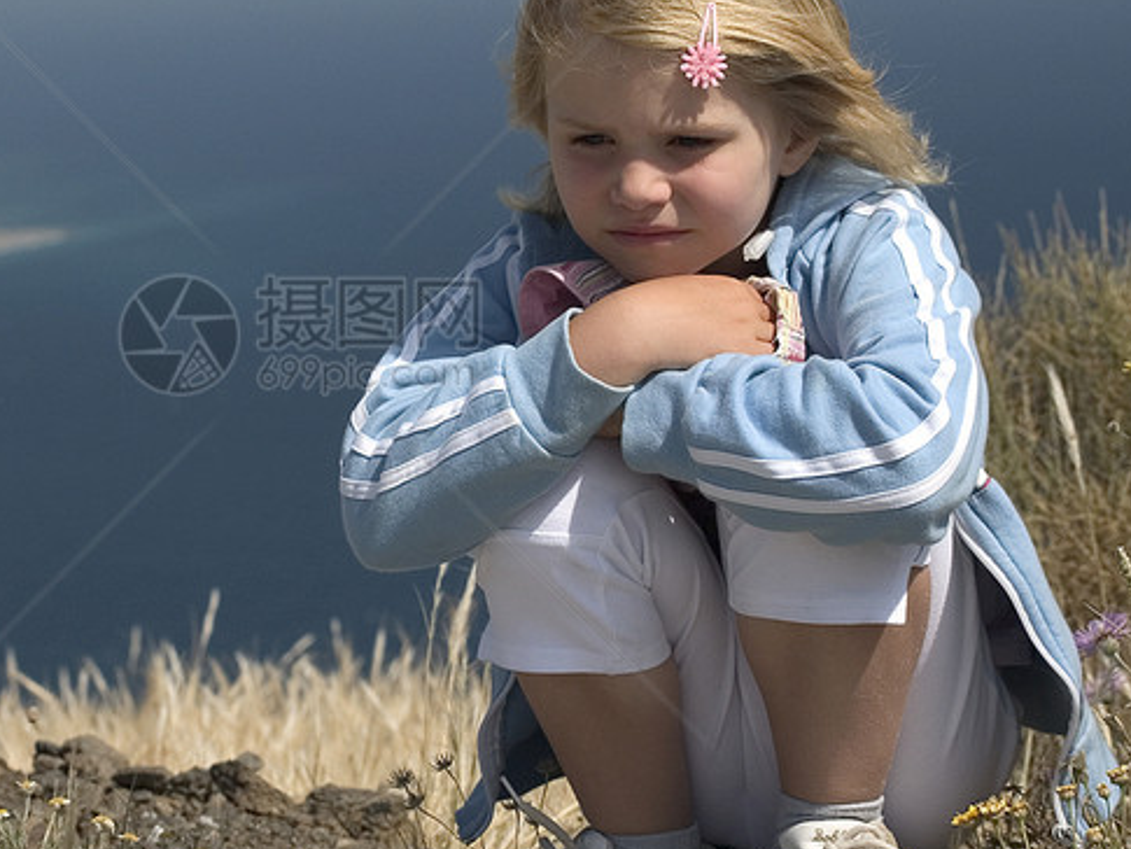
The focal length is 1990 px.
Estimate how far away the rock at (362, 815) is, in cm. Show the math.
Edges: (303, 805), (409, 810)
Actual size ≈ 15.8 cm
Size in the image = √((409 - 303)² + (810 - 805)²) = 106 px
Depth = focal length × actual size / size in the image = 1990 × 15.8 / 106 = 296.6 cm
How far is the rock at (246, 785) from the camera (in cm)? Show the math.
Edges: (233, 758), (281, 817)
Actual size ≈ 11.4 cm
Size in the image = √((281 - 233)² + (817 - 758)²) = 76 px
Depth = focal length × actual size / size in the image = 1990 × 11.4 / 76 = 298.5 cm
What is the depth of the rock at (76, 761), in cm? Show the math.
Edges: (34, 749), (129, 764)
Actual size ≈ 15.0 cm
Size in the image = √((129 - 34)² + (764 - 749)²) = 96 px
Depth = focal length × actual size / size in the image = 1990 × 15.0 / 96 = 310.9 cm
